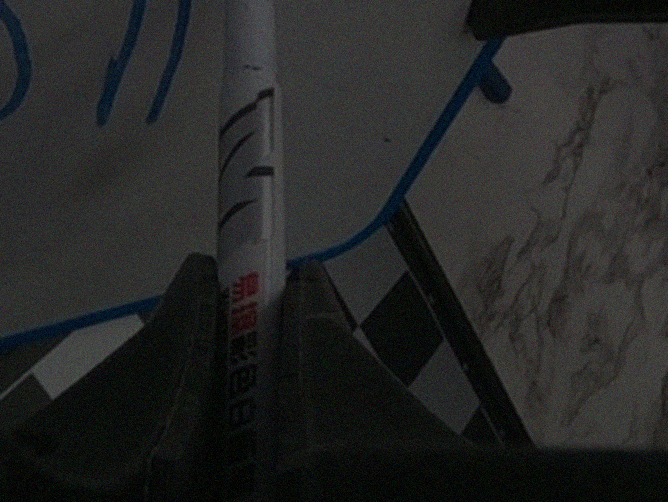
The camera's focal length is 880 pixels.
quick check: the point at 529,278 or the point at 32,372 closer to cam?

The point at 32,372 is in front.

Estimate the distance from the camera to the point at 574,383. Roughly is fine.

Around 47cm.

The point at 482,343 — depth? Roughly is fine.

It's about 42cm away.

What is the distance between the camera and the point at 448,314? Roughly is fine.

Its depth is about 37cm.

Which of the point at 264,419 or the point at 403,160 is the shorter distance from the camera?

The nearer one is the point at 264,419.

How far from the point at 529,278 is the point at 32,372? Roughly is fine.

It's about 27cm.

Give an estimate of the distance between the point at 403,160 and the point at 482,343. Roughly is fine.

Approximately 18cm.

